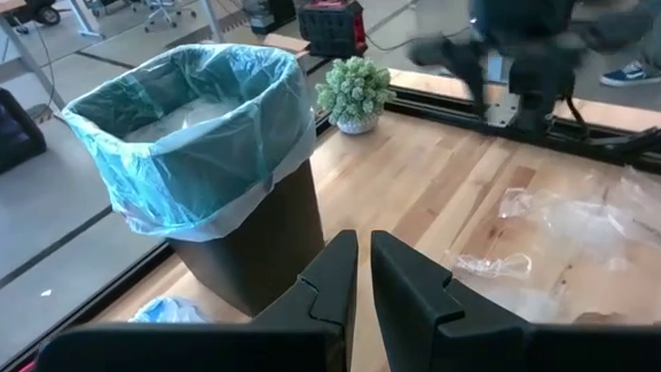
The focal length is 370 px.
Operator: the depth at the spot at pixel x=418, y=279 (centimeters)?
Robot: Estimated at 7.3 centimeters.
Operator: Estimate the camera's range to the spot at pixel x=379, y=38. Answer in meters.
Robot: Somewhere near 2.972 meters.
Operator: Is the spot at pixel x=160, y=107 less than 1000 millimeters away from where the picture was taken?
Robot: yep
